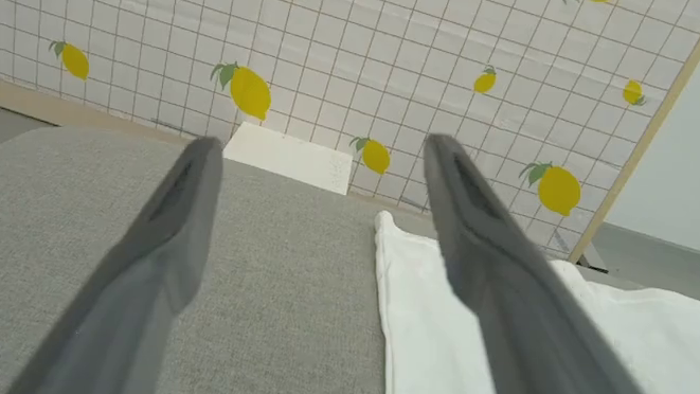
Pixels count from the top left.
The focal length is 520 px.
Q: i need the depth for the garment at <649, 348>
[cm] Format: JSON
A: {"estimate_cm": 40.3}
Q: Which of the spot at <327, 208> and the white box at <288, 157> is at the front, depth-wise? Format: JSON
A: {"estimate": "spot at <327, 208>"}
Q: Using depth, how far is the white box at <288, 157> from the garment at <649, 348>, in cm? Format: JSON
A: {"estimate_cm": 63.6}
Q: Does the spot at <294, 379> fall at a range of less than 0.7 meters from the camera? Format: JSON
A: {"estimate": true}
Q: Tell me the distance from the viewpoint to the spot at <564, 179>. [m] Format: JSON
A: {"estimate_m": 0.979}
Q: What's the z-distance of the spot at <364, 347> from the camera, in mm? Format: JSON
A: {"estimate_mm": 320}
